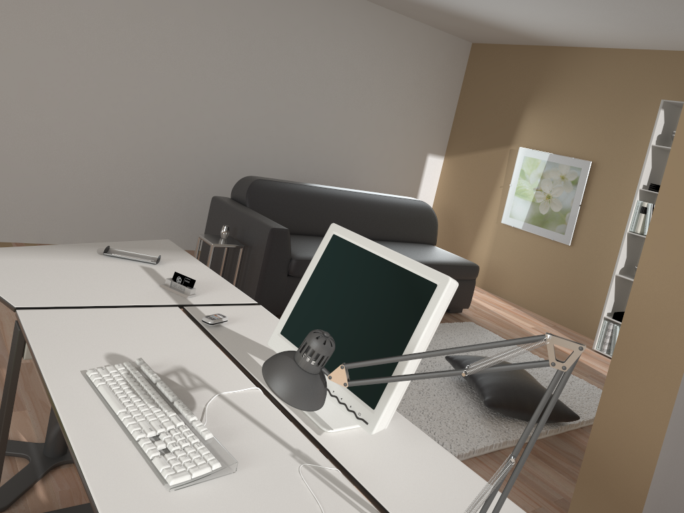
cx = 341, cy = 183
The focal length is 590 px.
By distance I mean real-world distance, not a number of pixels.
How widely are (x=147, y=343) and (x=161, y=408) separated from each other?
14.9 inches

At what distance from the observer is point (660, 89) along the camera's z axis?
5.08 meters

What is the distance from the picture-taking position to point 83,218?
465 cm

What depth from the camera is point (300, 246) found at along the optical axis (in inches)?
165

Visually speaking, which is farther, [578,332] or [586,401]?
[578,332]

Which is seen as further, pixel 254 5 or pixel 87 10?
pixel 254 5

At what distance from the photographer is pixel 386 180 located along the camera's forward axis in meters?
6.47

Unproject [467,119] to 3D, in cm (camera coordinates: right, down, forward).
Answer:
(143, -73, 673)

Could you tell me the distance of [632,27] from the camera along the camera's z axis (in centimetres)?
461

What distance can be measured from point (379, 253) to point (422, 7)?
449 centimetres

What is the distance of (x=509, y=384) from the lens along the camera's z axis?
3240 millimetres

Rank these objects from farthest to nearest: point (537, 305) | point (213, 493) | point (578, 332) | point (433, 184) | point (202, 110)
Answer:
point (433, 184)
point (537, 305)
point (578, 332)
point (202, 110)
point (213, 493)

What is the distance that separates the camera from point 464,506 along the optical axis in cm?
121

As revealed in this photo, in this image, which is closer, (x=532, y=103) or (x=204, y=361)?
(x=204, y=361)

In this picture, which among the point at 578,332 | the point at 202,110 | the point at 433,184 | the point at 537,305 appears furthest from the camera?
the point at 433,184

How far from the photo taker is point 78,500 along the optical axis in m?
1.95

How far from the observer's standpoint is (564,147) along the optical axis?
574 centimetres

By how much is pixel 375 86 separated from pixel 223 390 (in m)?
4.91

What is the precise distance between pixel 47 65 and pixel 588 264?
4828 mm

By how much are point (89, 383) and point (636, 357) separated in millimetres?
1905

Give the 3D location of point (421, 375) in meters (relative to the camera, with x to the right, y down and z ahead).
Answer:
(0.14, 0.34, 1.03)

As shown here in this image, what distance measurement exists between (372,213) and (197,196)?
5.08 ft

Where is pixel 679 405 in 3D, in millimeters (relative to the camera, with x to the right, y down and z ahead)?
(1222, 801, 2127)
